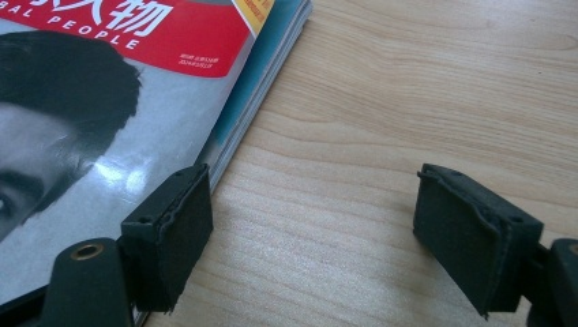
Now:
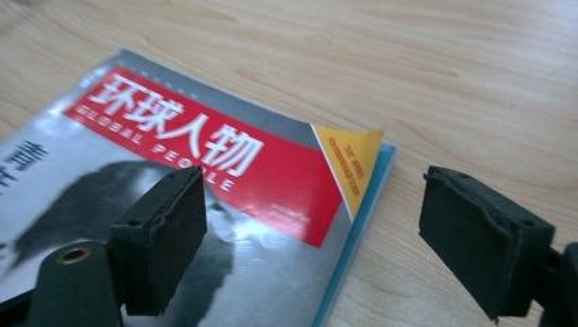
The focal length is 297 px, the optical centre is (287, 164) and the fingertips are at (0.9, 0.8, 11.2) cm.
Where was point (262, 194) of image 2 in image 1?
[170, 48]
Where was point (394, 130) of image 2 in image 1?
out of view
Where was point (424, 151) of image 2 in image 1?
[343, 8]
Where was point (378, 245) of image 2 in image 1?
[294, 84]
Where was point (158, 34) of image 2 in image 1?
out of view
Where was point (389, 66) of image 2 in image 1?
out of view
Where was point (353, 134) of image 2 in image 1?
out of view
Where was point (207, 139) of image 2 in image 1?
[111, 8]
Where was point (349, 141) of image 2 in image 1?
out of view
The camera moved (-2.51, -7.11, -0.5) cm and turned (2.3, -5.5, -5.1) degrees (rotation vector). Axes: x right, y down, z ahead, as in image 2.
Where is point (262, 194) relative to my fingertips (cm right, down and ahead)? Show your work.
Same point in image 1: (170, 48)
Lens distortion: small
Corrected for the turn = (170, 48) rotated by (-2.3, 5.5, 5.1) degrees = (213, 57)
Shift in y = 57 − 194 = -137 px
Pixels from centre = 57 − 164 = -107 px
Depth = (focal length × move down − pixels from centre × move ahead) / shift = (297 × (-7.11) − (-107) × (-0.5)) / (-137) = (-2111.67 − 53.5) / (-137) = -2165.17 / (-137) = 15.8 cm
Right of the camera = (x − centre x) × depth / focal length = (262 − 287) × 15.8 / 297 = -1.3 cm
Down from the camera = (y − centre y) × depth / focal length = (194 − 164) × 15.8 / 297 = 1.6 cm
Offset = (right, down, depth) − fingertips = (-1.3, 1.6, 15.8) − (0.9, 0.8, 11.2) = (-2.2, 0.8, 4.6) cm
Between the fingers? no
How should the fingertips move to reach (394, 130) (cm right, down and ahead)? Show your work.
Same point in image 1: out of view, so can't triangulate
Depth ≈ 18.0 cm
Right of the camera = (x − centre x) × depth / focal length = (394 − 287) × 18.0 / 297 = 6.5 cm
Down from the camera = (y − centre y) × depth / focal length = (130 − 164) × 18.0 / 297 = -2.1 cm
Offset = (right, down, depth) − fingertips = (6.5, -2.1, 18.0) − (0.9, 0.8, 11.2) = (5.6, -2.9, 6.8) cm
Between the fingers? no
